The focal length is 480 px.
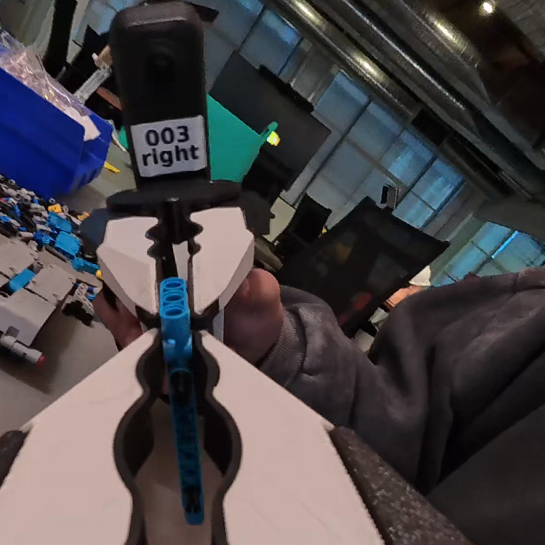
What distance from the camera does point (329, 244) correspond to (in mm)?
1785

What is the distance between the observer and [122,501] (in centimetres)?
6.9

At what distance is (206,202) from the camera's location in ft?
0.831

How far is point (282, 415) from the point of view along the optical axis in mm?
96

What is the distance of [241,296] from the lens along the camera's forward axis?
0.908 feet

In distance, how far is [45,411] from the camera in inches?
3.44

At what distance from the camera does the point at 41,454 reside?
0.077 metres

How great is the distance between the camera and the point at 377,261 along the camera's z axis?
1.607m

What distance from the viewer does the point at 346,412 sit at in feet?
1.259

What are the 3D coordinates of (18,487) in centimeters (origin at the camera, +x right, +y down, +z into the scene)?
(-4.2, 3.6, 6.9)
